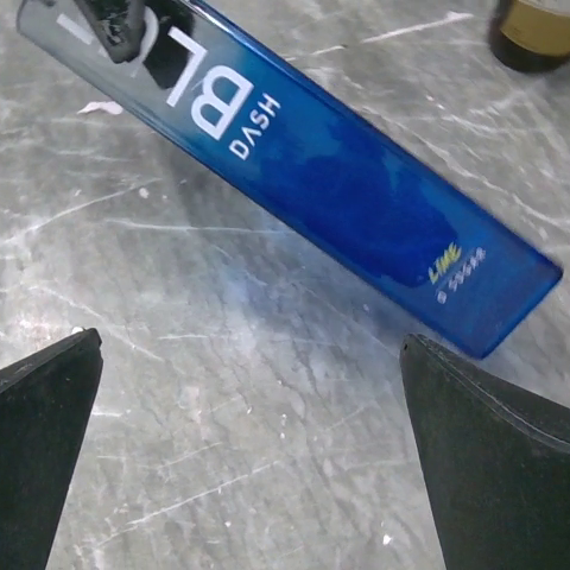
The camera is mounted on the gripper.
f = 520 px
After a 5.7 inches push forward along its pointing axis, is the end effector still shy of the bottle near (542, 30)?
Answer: Yes
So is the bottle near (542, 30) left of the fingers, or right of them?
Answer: To bring the tool in line with the bottle near (542, 30), nudge it right.
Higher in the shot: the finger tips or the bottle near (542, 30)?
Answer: In the shot, the bottle near (542, 30) appears higher than the finger tips.
